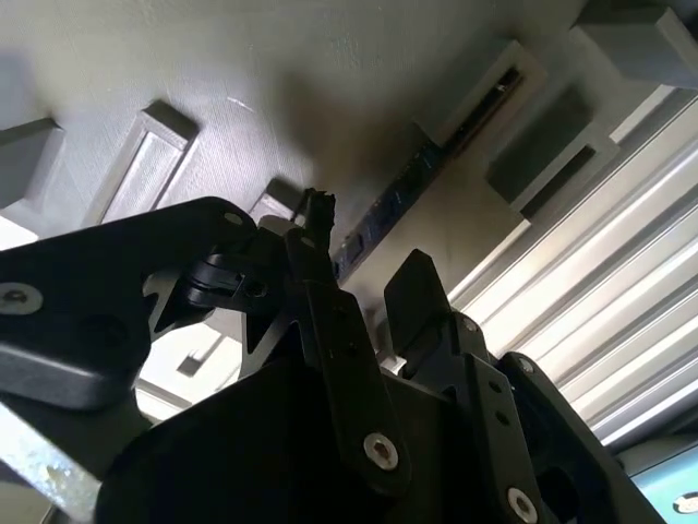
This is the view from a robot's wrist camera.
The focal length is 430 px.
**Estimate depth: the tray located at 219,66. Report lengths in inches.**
That's 5.5 inches.

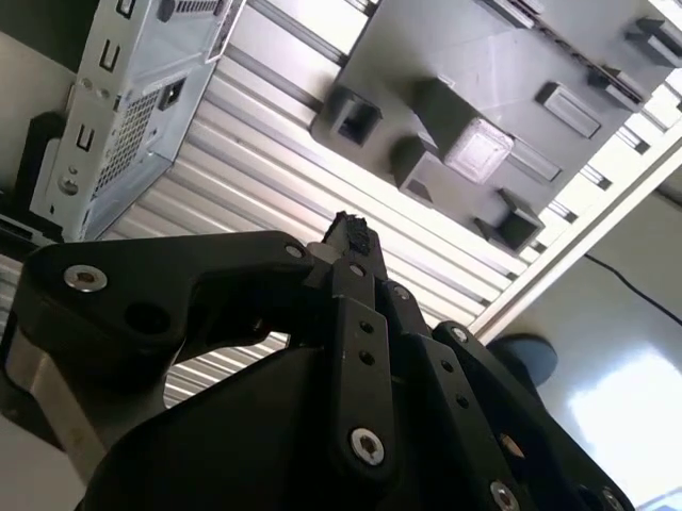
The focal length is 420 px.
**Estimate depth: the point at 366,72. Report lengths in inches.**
That's 12.7 inches.

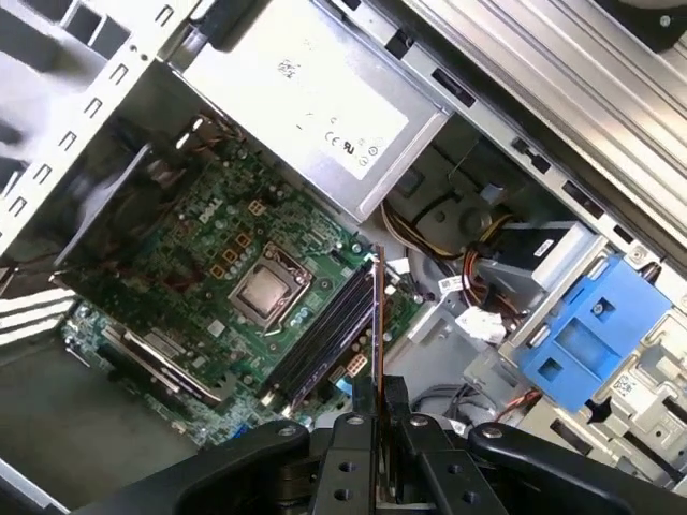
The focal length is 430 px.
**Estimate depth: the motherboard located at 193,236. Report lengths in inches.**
That's 15.0 inches.

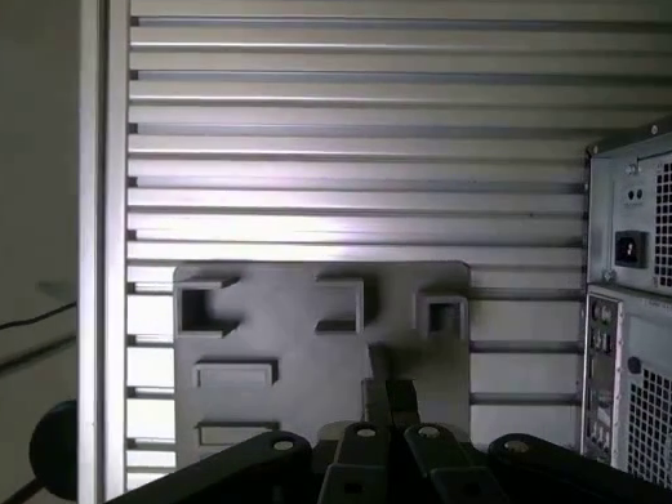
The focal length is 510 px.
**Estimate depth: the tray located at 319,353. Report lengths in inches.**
That's 14.7 inches.

